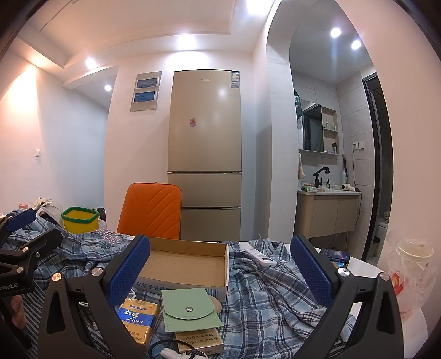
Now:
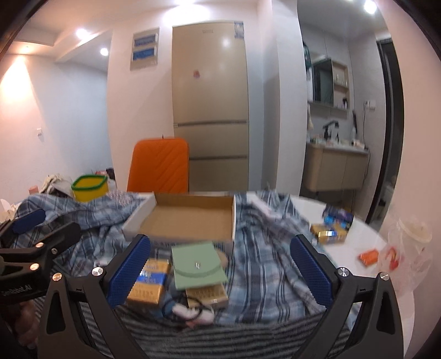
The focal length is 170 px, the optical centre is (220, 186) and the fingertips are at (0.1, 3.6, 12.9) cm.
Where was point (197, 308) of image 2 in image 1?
[189, 353]
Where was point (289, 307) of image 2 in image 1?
[291, 349]
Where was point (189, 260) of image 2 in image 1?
[180, 304]
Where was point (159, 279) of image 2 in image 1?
[146, 321]
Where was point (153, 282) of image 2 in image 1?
[140, 324]
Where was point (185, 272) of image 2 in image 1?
[175, 316]
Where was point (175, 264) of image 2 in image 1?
[165, 308]
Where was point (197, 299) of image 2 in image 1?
[188, 344]
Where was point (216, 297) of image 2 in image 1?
[209, 342]
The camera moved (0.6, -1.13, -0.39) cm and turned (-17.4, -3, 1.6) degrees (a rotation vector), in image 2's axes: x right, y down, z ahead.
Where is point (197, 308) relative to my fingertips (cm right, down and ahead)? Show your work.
Same point in image 1: (189, 353)
Lens distortion: too large to triangulate
Depth by eye: about 18.0 cm
Right of the camera: about -3.0 cm
Down from the camera: about 16.1 cm
Offset = (right, down, depth) - fingertips = (-3.0, 16.1, 18.0) - (0.1, 3.6, 12.9) = (-3.1, 12.5, 5.1) cm
If I closed now, would that point be between the fingertips? no
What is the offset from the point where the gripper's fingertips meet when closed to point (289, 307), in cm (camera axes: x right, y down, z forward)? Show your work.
Same point in image 1: (291, 349)
Lens distortion: too large to triangulate
Depth by eye: about 17.9 cm
Right of the camera: about 9.8 cm
Down from the camera: about 17.1 cm
Offset = (right, down, depth) - fingertips = (9.8, 17.1, 17.9) - (0.1, 3.6, 12.9) = (9.7, 13.5, 5.0) cm
If I closed now, would that point be between the fingertips? no
